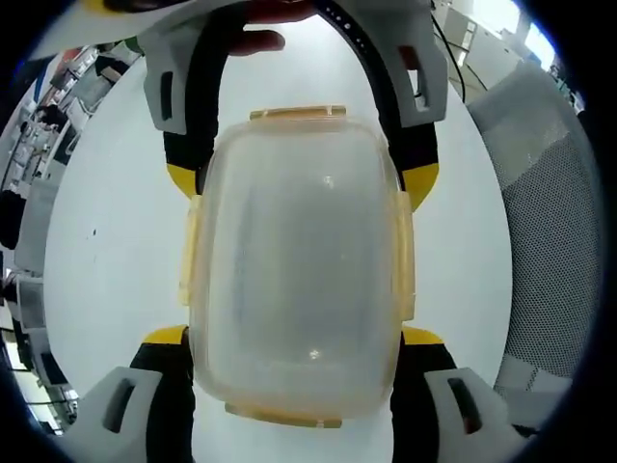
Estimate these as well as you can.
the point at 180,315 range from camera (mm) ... 167
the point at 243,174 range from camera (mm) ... 138
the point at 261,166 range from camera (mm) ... 138
